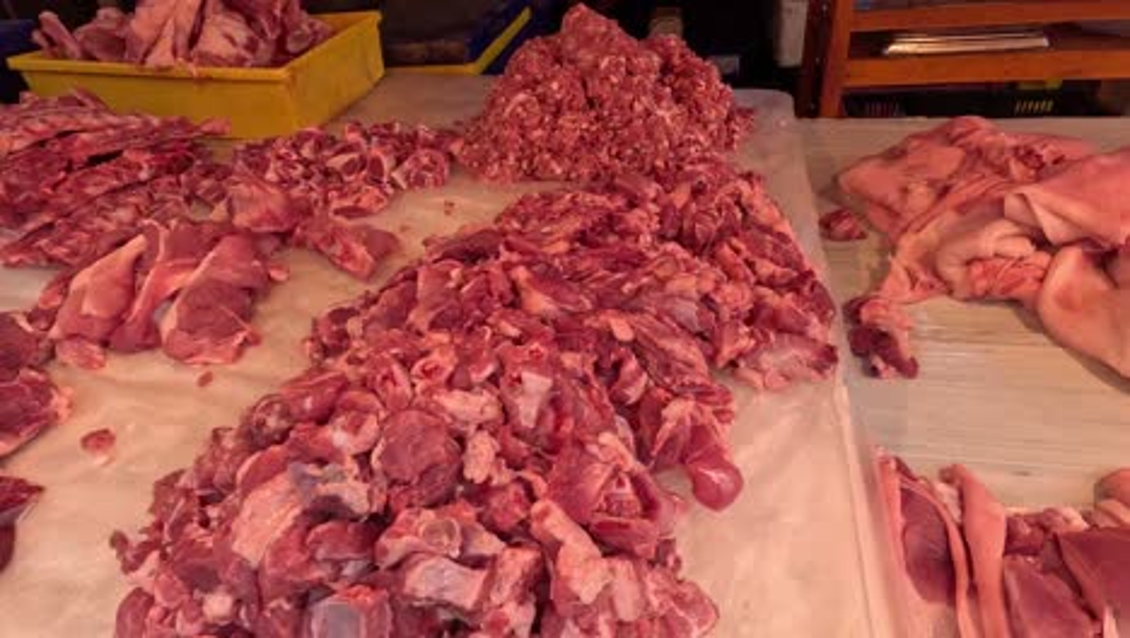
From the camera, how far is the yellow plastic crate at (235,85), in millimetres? 1463
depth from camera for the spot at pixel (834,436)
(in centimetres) 99.0
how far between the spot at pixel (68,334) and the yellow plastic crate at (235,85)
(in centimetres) 47.7
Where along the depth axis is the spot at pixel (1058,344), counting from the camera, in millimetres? 1154
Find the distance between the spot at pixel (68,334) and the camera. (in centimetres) 111.2
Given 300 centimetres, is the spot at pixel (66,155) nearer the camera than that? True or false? True
